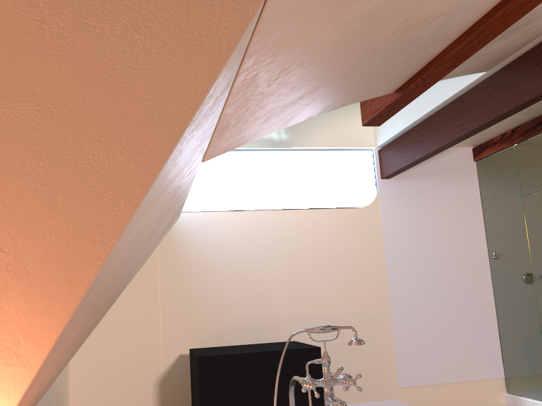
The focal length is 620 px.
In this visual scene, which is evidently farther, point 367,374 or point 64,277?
point 367,374

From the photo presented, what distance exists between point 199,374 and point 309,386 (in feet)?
6.69

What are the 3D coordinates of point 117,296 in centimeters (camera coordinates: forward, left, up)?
(279, 68, -42)

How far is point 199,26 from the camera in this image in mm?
907

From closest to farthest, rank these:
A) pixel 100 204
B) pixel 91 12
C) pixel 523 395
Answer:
pixel 91 12 → pixel 100 204 → pixel 523 395

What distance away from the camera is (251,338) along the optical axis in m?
5.46

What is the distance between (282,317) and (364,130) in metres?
1.98

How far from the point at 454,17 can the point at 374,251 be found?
399 centimetres

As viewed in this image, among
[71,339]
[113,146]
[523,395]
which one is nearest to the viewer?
[113,146]

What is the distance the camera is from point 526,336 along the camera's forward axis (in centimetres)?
547

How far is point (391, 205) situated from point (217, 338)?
6.73 feet

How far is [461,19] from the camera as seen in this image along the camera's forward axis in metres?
2.07

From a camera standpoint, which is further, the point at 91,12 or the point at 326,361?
the point at 326,361

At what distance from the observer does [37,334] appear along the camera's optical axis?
1.53 meters

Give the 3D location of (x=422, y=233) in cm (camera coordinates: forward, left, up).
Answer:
(594, -146, -30)

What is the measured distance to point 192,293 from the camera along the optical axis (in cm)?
542

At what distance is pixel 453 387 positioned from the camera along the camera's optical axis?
5749mm

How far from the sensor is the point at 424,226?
19.5 ft

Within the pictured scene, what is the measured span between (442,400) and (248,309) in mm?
2000

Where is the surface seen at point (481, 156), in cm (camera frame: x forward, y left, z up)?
(606, -206, 45)

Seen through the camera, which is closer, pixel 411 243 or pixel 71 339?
pixel 71 339

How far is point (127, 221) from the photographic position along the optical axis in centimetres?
123

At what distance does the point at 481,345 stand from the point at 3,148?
5601mm
